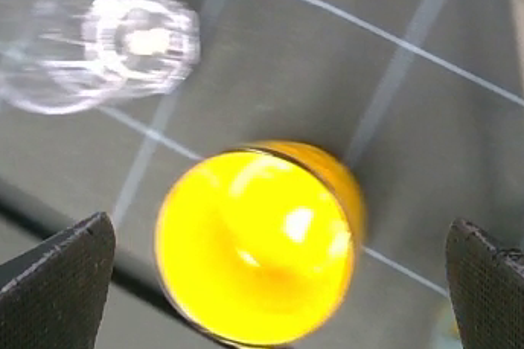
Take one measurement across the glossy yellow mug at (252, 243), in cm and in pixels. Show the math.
Actual size: about 8.7 cm
Edge pixels: (175, 181), (336, 310)
Size in the image = sqrt((336 - 175)^2 + (310 - 181)^2) = 206 px
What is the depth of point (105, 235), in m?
0.142
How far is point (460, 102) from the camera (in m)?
0.313
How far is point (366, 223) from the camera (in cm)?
32.8
